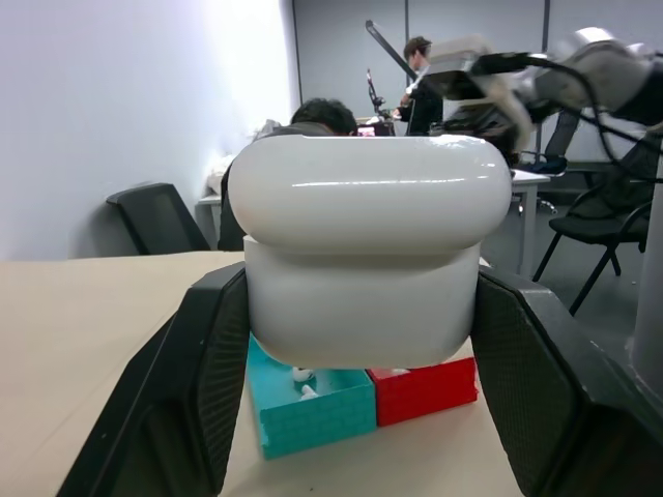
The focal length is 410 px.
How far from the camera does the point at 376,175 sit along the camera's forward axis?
0.076 meters

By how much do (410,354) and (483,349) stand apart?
0.016 metres

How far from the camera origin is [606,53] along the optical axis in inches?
12.93

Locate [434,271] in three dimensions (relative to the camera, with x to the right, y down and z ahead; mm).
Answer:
(21, 4, 83)

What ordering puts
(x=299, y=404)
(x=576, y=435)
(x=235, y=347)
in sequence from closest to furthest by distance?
1. (x=576, y=435)
2. (x=235, y=347)
3. (x=299, y=404)

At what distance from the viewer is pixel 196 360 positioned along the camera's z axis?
63mm

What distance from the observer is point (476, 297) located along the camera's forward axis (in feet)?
0.298

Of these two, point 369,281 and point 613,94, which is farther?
point 613,94

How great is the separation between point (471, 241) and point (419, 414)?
9.85 inches

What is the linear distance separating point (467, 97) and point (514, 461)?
1.008ft

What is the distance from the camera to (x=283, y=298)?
0.280 ft

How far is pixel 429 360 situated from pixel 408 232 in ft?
0.099

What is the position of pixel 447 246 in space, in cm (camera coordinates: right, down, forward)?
(2.3, -0.1, 8.0)

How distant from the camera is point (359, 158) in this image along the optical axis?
7.8 cm

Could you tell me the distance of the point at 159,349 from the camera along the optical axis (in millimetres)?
66

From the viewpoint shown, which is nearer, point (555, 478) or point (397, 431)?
point (555, 478)

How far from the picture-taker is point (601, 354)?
0.203ft

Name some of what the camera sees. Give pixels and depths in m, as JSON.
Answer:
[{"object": "case", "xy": [367, 259], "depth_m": 0.083}]
